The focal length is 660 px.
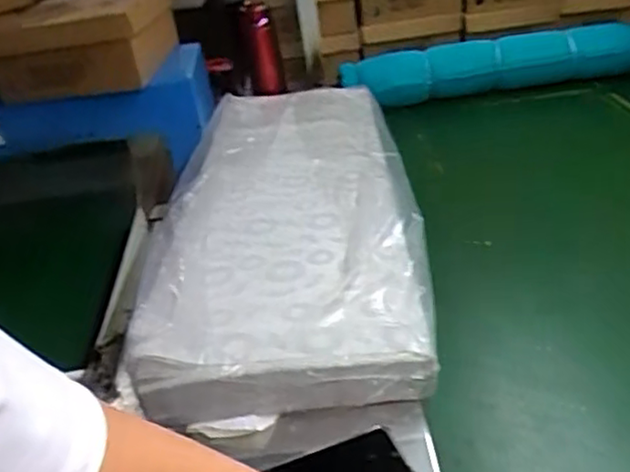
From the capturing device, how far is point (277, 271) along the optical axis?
82.1cm

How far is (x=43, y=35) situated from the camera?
1324 mm

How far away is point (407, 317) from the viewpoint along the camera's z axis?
0.71 m

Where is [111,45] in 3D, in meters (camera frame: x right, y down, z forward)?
(-0.351, -0.331, 1.173)

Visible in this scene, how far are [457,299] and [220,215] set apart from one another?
1.297 feet

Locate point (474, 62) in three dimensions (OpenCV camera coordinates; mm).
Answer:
(365, -397, 1502)

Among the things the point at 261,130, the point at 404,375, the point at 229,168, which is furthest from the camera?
the point at 261,130

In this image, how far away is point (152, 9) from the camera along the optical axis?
111.4 centimetres

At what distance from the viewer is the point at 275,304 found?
2.505 feet

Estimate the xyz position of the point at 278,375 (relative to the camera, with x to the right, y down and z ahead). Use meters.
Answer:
(-0.036, 0.138, 0.660)

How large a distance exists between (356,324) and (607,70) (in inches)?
49.52

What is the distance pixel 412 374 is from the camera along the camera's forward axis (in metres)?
0.66

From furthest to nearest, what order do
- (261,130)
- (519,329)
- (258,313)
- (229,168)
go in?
(261,130) → (229,168) → (519,329) → (258,313)

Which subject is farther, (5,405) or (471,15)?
(471,15)

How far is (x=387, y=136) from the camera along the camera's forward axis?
1.24 m

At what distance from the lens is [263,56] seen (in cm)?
150.7

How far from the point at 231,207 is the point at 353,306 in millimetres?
352

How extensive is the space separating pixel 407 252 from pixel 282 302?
0.17 meters

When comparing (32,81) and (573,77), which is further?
(573,77)

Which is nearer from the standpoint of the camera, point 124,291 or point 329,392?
point 329,392

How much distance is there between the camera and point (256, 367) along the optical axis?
66.6 cm

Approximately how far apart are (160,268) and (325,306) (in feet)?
0.79

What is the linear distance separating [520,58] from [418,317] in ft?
3.30
